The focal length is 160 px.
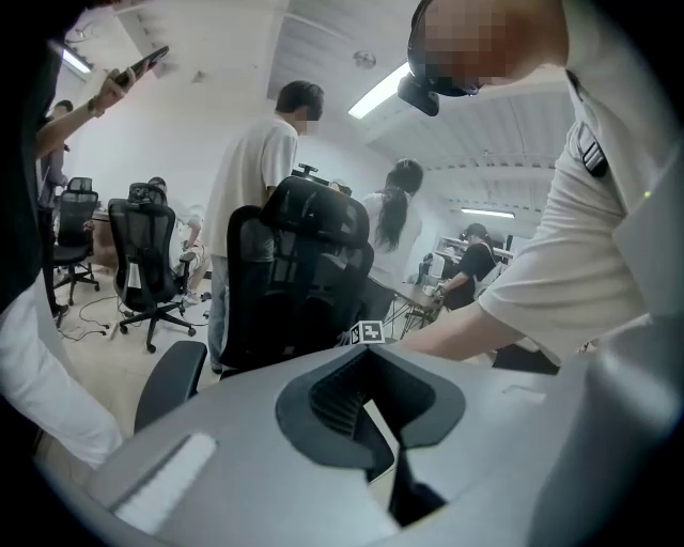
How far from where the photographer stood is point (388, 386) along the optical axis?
0.275 feet
